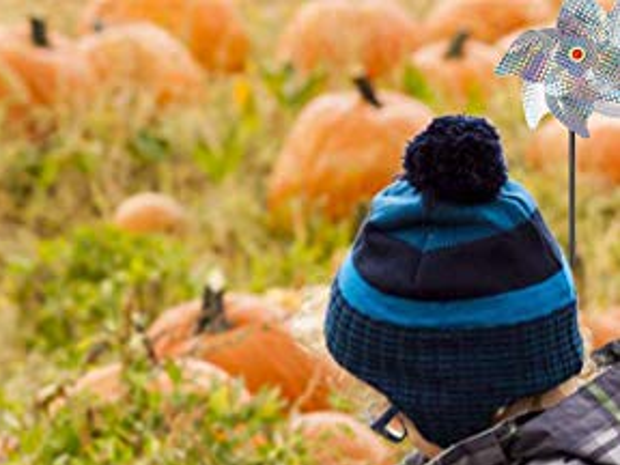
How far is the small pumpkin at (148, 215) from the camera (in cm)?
1414.3
